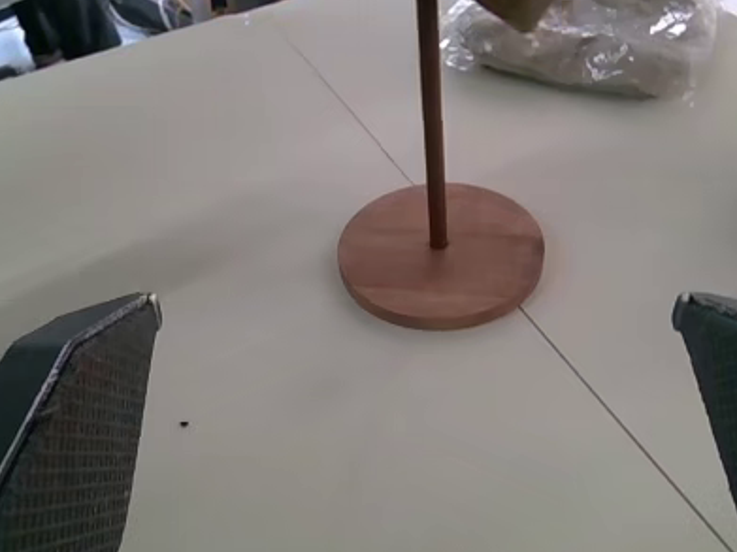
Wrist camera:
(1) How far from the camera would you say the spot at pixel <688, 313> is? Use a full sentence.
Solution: The range from the camera to the spot at pixel <688, 313> is 102 millimetres.
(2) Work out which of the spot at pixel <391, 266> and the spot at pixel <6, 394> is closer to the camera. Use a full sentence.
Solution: In the comparison between the spot at pixel <391, 266> and the spot at pixel <6, 394>, the closer to the camera is the spot at pixel <6, 394>.
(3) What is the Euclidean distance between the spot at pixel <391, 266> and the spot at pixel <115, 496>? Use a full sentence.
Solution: distance from the spot at pixel <391, 266> to the spot at pixel <115, 496> is roughly 436 millimetres
